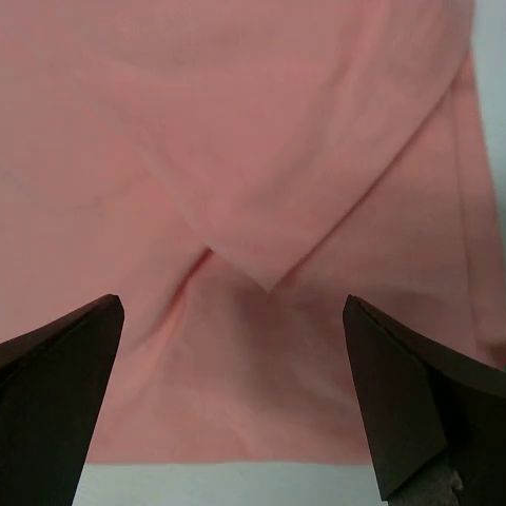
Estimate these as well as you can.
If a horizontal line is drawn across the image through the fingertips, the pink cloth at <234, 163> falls above it.
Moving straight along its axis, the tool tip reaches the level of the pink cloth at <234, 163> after 96 millimeters.
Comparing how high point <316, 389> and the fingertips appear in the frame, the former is lower.
